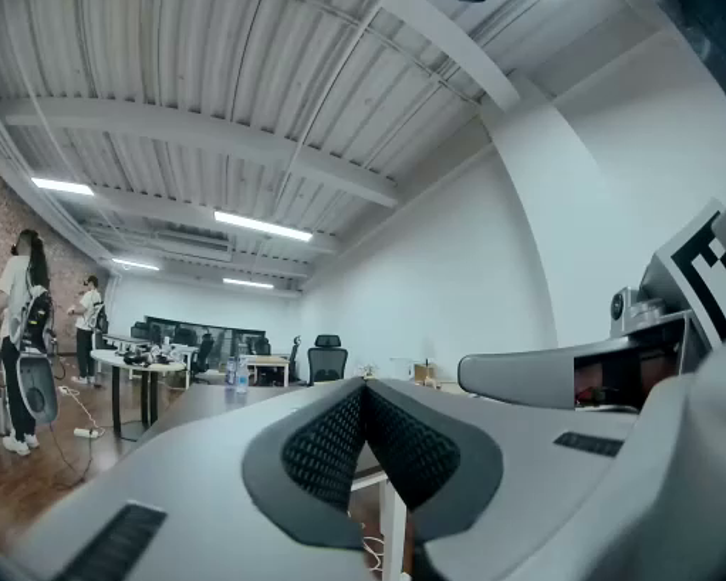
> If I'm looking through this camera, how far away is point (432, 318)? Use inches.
82.1 inches
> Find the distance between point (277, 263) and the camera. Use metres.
4.941 metres
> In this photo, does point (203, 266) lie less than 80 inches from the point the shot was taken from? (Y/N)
N
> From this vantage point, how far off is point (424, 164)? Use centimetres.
217.8 centimetres
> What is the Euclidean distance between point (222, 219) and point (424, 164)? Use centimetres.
245.8 centimetres
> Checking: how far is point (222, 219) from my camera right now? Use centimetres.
215.8 centimetres
